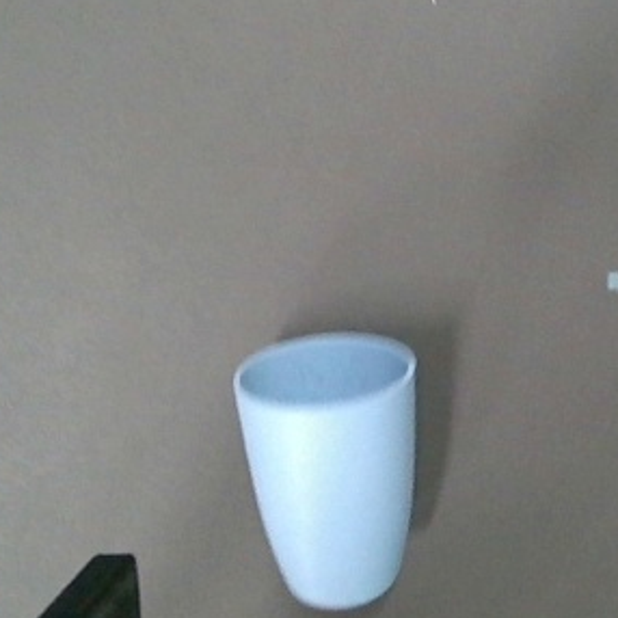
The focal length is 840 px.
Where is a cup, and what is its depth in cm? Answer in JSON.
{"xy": [331, 467], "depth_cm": 34.9}
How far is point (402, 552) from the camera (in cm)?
40.9
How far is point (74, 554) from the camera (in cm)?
41.3
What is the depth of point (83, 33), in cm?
36.6
